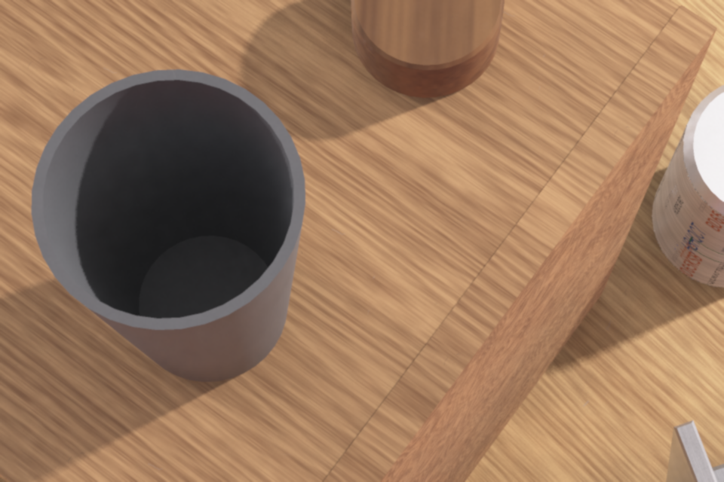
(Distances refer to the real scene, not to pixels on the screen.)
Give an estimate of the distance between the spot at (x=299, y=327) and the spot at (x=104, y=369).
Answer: 0.063m.
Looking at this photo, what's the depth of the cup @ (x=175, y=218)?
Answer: 0.551m.
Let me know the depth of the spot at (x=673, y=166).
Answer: 0.850m.
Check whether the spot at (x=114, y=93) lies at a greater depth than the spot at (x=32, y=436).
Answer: Nope.
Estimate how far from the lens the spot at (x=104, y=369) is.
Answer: 0.560m.
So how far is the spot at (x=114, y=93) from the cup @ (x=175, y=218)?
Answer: 0.088m.
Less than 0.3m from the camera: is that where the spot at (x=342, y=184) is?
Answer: Nope.
